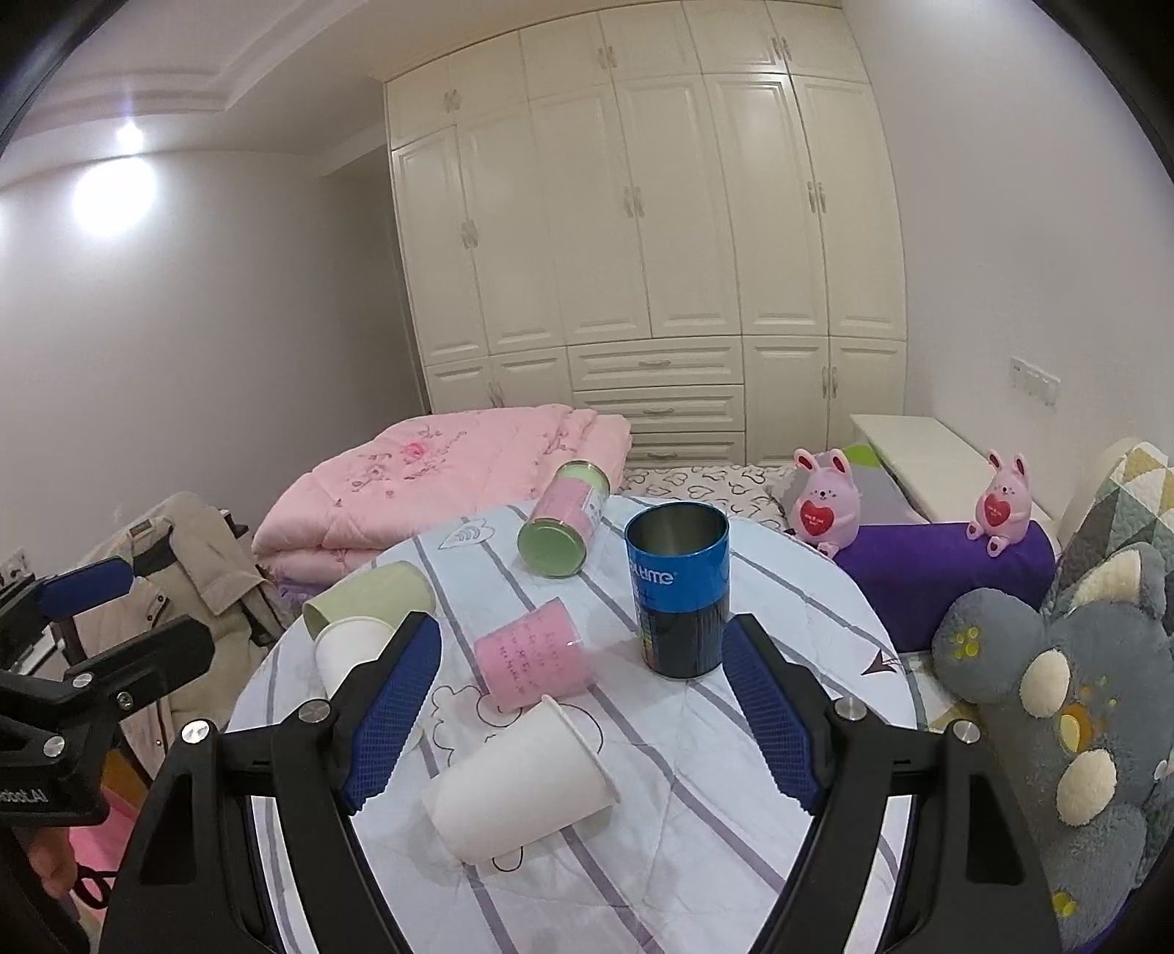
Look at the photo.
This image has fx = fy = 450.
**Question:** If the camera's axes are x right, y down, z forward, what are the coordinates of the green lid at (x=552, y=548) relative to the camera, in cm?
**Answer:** [-2.5, 4.1, 41.9]

